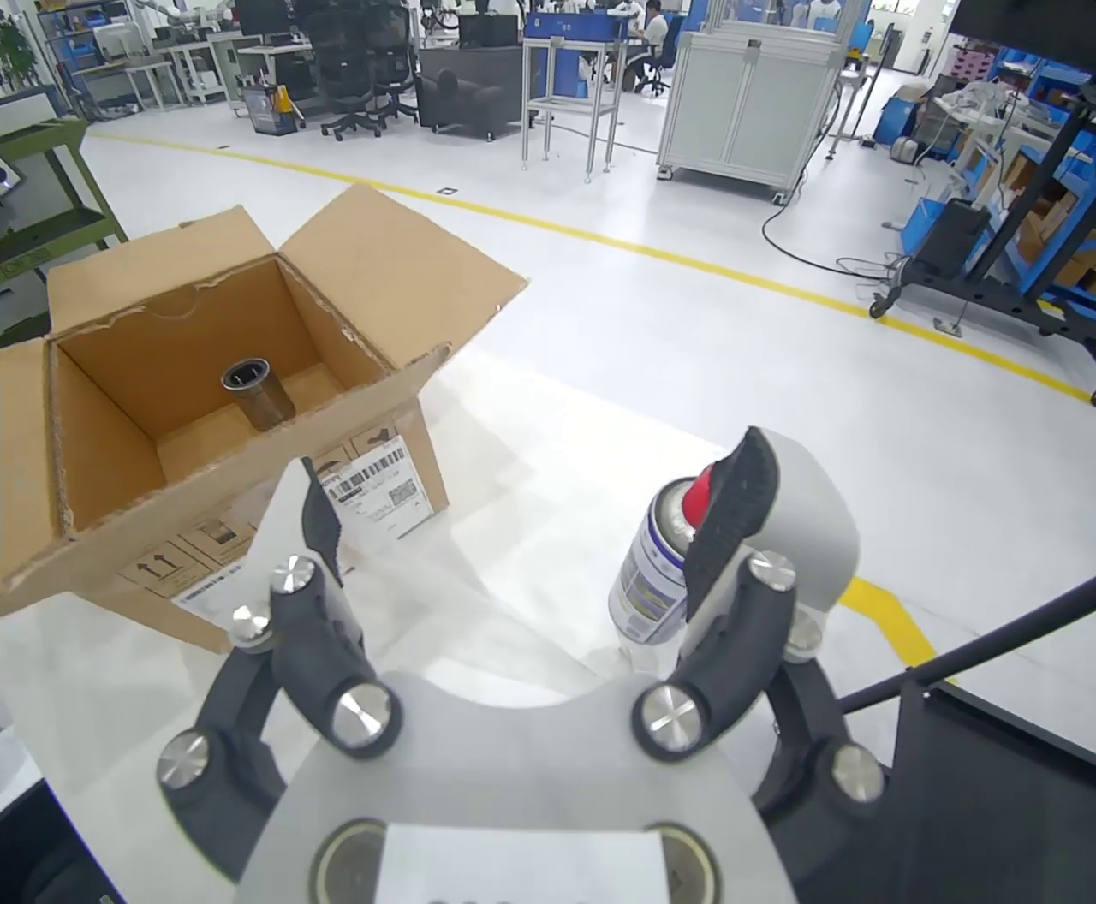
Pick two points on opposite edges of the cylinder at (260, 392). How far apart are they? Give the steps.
True size ≈ 4.8 cm
Endpoints: (239, 406), (279, 381)
Size in the image = √((279 - 239)² + (406 - 381)²) = 47 px
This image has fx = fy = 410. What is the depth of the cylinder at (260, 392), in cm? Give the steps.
Depth = focal length × true size / size in the image = 410 × 4.8 / 47 = 41.9 cm
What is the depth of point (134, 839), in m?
0.258
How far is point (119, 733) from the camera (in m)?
0.300
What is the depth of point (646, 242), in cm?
232.8
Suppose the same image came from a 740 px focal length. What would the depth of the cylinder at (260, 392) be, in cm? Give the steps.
Depth = focal length × true size / size in the image = 740 × 4.8 / 47 = 75.6 cm
